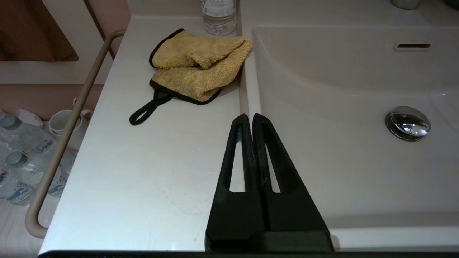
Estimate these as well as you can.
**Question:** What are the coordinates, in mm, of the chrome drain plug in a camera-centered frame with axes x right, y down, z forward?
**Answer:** 309, -19, 397

